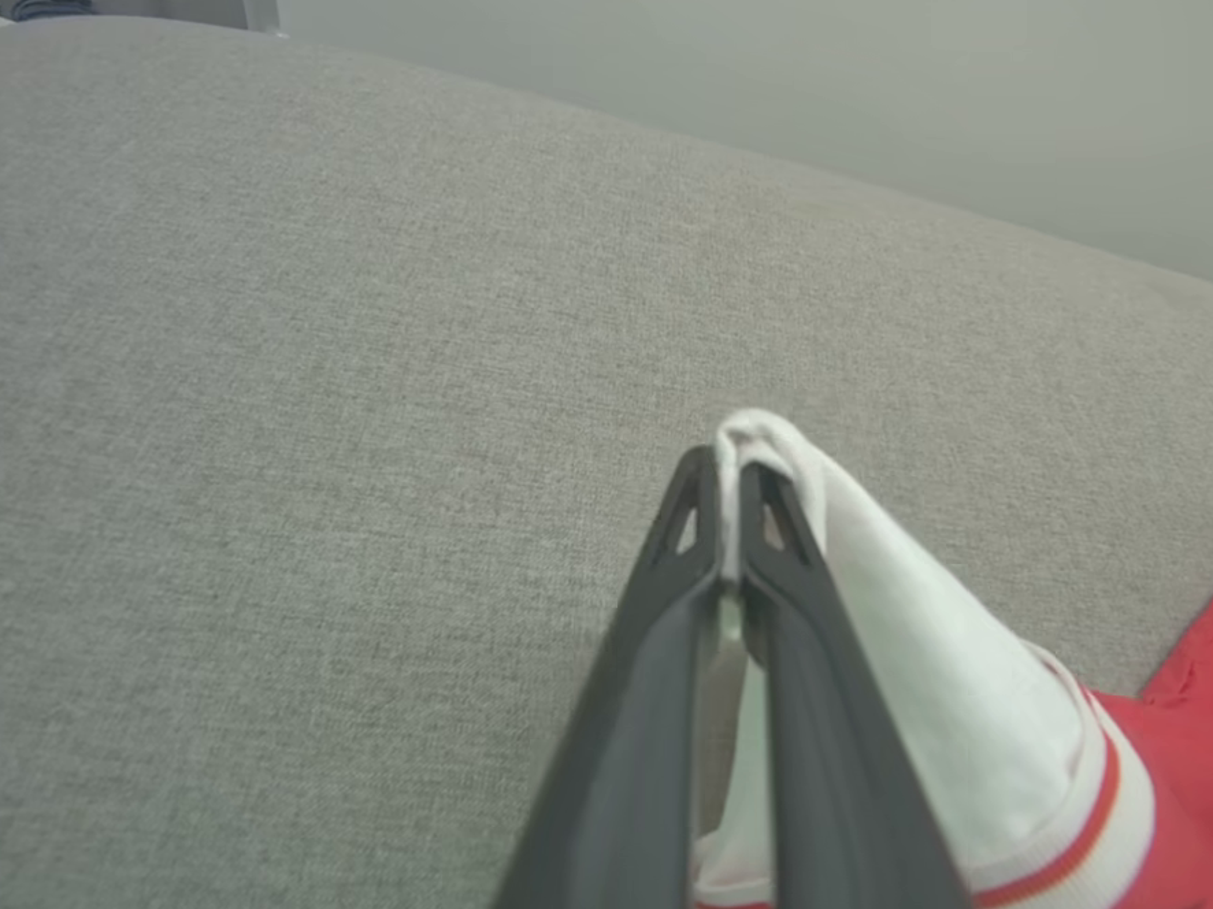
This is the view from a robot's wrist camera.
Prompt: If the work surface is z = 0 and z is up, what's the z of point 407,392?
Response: around 0.0 centimeters

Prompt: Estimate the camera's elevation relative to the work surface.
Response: around 17.3 centimeters

